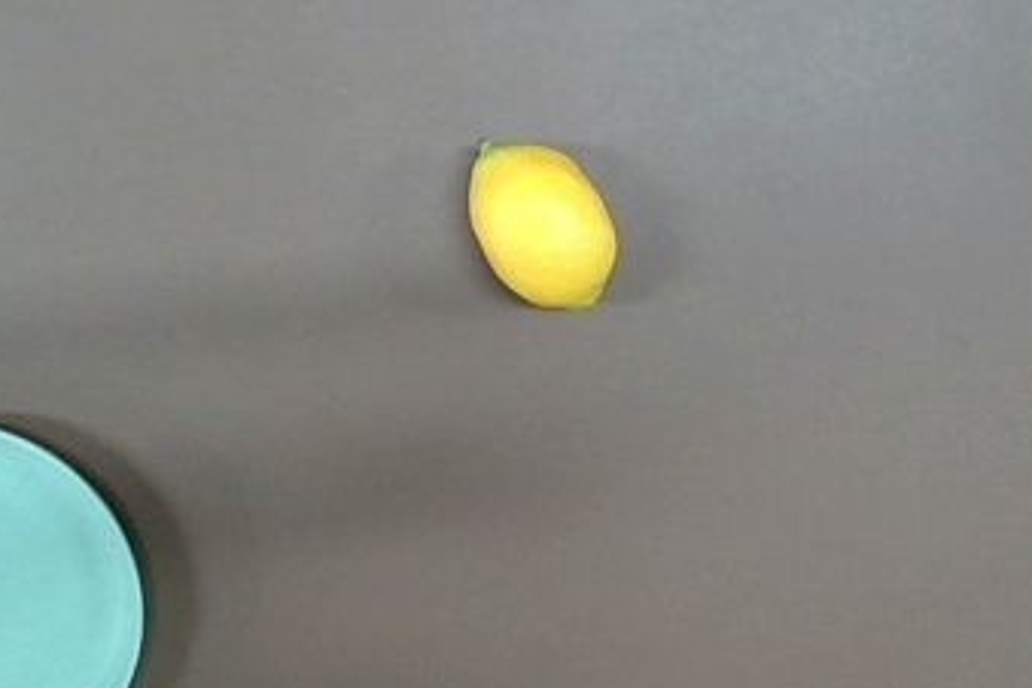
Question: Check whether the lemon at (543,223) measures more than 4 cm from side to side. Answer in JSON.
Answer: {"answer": true}

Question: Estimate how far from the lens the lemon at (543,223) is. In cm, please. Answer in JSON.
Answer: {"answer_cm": 54.3}

